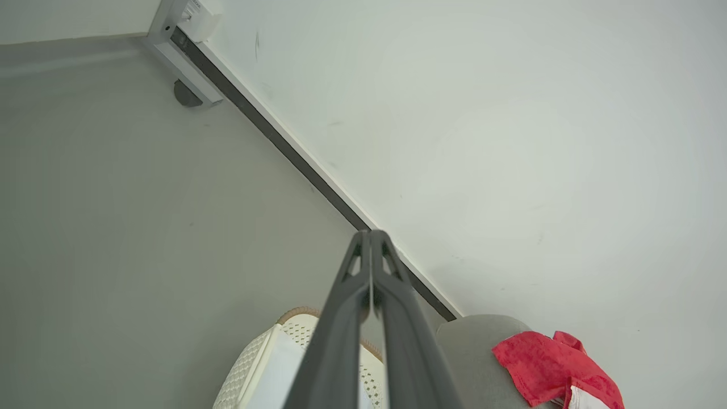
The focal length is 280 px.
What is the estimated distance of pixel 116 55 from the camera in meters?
0.57

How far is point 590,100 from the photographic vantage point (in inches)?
23.15

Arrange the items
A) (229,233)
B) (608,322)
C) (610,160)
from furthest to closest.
(608,322) > (610,160) > (229,233)

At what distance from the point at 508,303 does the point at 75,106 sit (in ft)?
4.08

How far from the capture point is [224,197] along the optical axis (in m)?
0.61

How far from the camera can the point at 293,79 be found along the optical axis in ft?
2.33

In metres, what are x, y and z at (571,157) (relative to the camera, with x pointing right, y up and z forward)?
(0.507, 0.144, 0.660)

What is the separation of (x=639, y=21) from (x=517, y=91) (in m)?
0.24

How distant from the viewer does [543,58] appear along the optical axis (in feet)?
1.87

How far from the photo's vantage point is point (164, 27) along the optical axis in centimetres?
56.1

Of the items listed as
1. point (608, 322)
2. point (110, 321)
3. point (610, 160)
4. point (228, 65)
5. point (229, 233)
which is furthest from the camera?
point (608, 322)

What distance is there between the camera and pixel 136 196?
47.7 cm

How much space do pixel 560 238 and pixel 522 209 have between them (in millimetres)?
150

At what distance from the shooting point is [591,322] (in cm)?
91.8

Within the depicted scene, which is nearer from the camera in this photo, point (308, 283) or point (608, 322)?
point (308, 283)

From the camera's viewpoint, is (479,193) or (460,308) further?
(460,308)

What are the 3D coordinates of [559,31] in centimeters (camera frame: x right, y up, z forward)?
(39.6, 37.4, 53.8)

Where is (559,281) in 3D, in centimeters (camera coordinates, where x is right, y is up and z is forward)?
(61.9, -20.7, 86.0)

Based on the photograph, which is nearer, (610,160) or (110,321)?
(110,321)

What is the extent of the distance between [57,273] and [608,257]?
47.23 inches

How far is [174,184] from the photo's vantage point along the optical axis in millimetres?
542

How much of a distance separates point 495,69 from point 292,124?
1.731 feet

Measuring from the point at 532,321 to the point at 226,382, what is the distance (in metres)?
1.00
